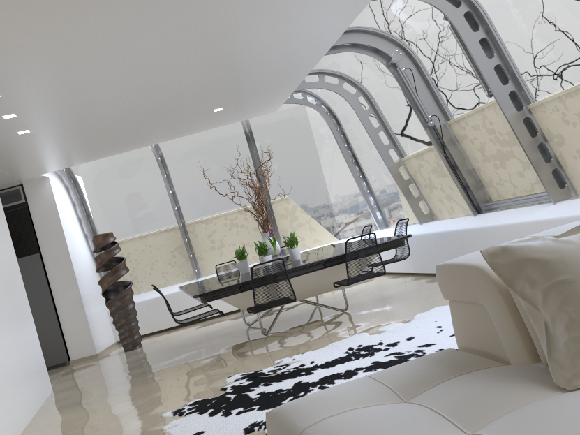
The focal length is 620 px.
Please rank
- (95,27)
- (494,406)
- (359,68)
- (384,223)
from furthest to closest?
(384,223) → (359,68) → (95,27) → (494,406)

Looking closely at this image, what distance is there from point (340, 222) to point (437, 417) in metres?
9.15

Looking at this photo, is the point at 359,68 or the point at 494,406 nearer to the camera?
the point at 494,406

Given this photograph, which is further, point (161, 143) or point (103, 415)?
point (161, 143)

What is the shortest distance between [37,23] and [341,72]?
5396mm

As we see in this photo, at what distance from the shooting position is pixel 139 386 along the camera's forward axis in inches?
249

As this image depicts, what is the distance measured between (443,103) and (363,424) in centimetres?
609

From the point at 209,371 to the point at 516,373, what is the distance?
446cm

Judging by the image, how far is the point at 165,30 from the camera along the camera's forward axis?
15.9ft

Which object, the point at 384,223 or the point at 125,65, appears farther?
the point at 384,223

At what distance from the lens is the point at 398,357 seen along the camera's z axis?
4.65 meters

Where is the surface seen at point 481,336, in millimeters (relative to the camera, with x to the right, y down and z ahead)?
(791, 489, 2527)

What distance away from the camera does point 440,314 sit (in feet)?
19.1

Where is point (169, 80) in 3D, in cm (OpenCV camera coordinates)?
(-120, -136, 624)

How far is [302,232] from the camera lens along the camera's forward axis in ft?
36.1

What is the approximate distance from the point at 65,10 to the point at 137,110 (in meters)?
3.03

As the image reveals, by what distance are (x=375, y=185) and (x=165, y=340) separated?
433 centimetres

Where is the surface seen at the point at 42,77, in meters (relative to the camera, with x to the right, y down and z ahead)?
(-2.05, -1.16, 5.18)

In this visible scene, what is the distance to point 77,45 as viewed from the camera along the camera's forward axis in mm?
4703

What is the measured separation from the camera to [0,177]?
875cm

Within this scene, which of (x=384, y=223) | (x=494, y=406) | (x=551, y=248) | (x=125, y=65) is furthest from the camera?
(x=384, y=223)

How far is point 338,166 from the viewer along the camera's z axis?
35.4 ft

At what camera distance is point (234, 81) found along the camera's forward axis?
6920 mm
